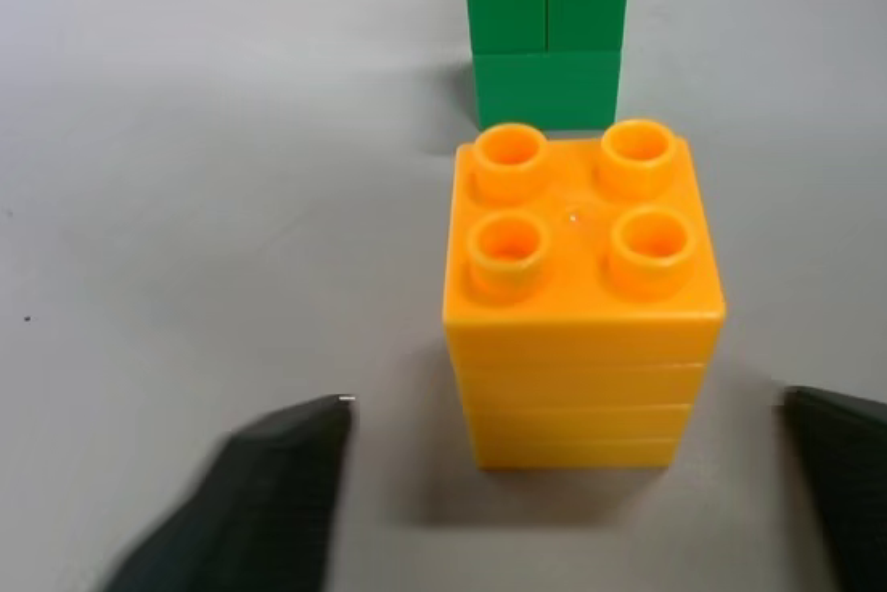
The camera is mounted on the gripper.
[request] How wide do my fingers need to spread to hold the green cube located at (x=551, y=90)? Reply in plain English.
[reply] Roughly 1.6 centimeters.
[request] Guess the length of the green cube located at (x=551, y=90). Reply in plain English.
[reply] My estimate is 2.9 centimeters.
